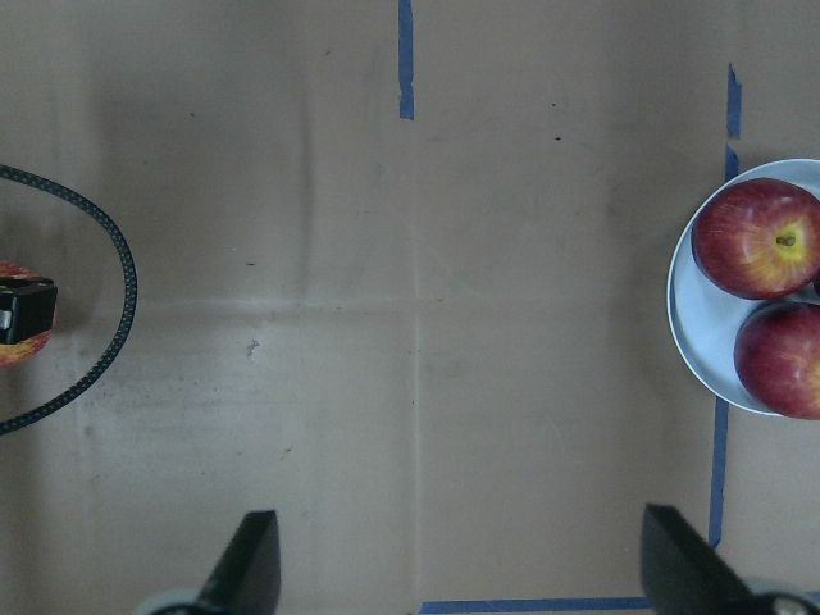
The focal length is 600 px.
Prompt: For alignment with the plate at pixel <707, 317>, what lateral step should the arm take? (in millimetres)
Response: right: 200 mm

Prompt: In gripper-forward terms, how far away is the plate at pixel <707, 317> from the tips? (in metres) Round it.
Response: around 0.28 m

